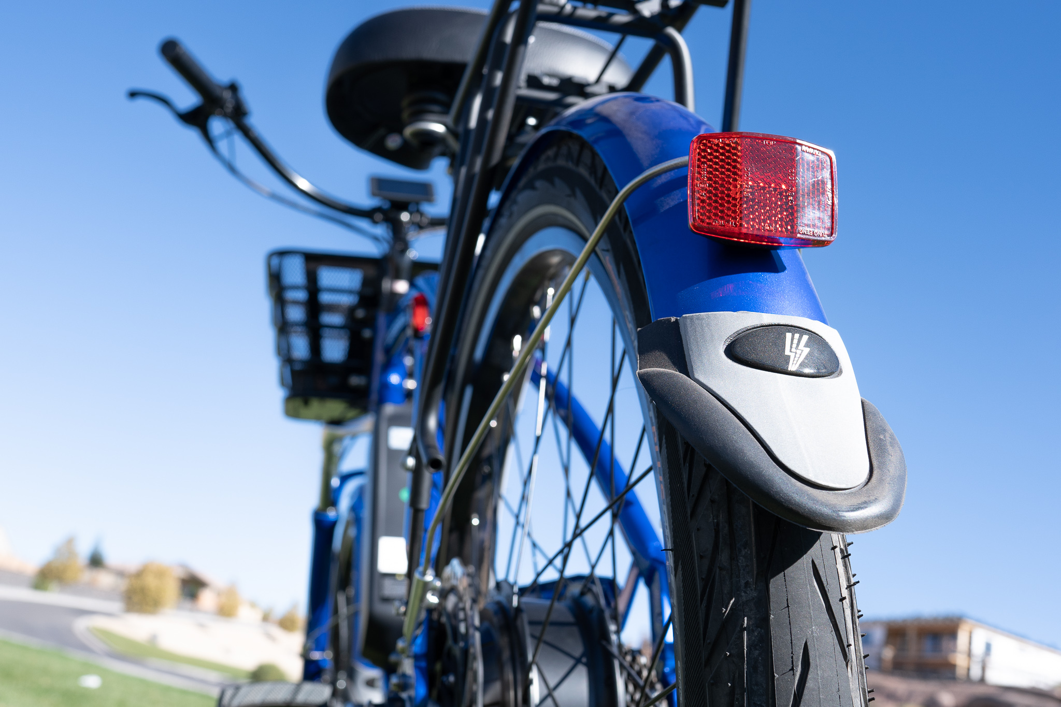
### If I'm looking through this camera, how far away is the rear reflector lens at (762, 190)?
2.5 ft

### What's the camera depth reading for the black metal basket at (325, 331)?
5.5 ft

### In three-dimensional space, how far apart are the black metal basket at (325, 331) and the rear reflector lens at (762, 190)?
3.3 ft

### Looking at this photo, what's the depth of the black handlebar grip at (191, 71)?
5.0 ft

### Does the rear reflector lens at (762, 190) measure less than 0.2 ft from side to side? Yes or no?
no

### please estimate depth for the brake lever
5.1 ft

